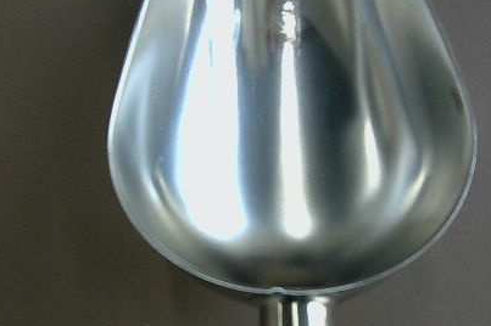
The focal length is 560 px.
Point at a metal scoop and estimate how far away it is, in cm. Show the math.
Position in the image: (291, 128)
Endpoints: (133, 222), (448, 222)
Apparent span = 448 - 133 = 315 px
True span ~ 8.3 cm
Depth = focal length * true span / apparent span = 560 * 8.3 / 315 = 14.8 cm
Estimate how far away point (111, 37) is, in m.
0.219
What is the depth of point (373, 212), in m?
0.148
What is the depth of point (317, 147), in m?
0.152
